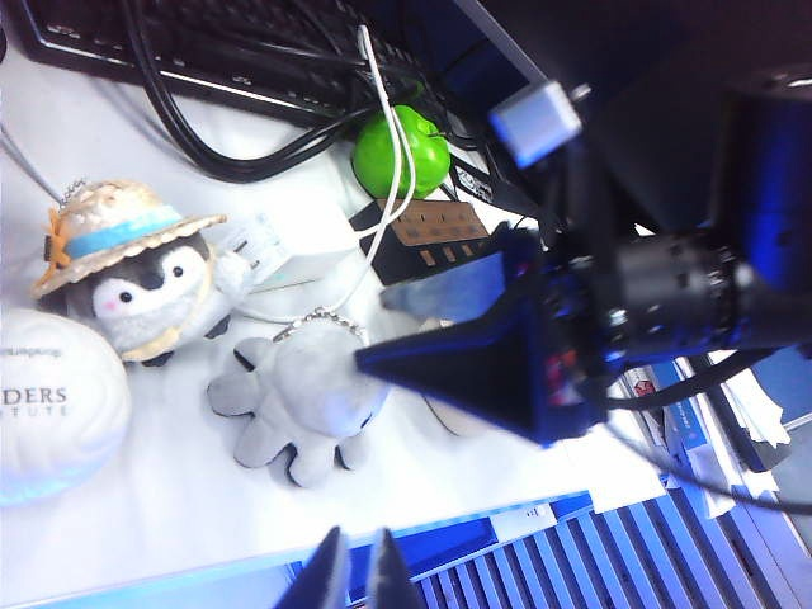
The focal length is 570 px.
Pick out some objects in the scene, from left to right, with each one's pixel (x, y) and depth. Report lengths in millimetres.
white round ball: [65, 402], 162 mm
straw hat: [100, 225], 199 mm
penguin plush: [124, 264], 204 mm
black keyboard: [218, 51], 354 mm
white power adapter: [301, 242], 306 mm
gray octopus plush: [305, 390], 258 mm
green apple: [372, 161], 472 mm

